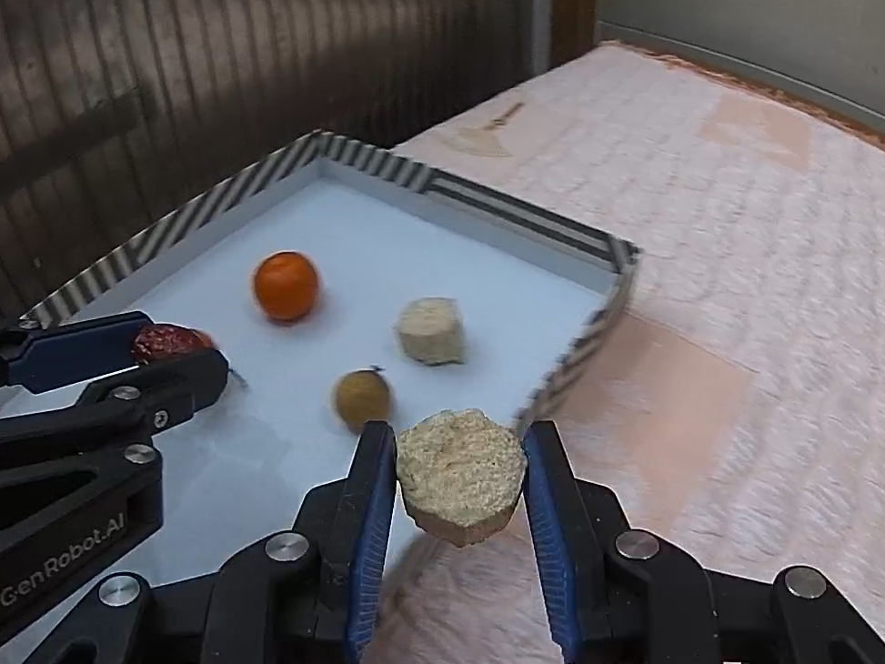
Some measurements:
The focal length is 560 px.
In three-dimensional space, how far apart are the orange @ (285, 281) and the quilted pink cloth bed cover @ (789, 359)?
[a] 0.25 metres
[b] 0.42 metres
a

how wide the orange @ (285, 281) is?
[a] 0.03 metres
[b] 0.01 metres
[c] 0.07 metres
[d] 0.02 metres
a

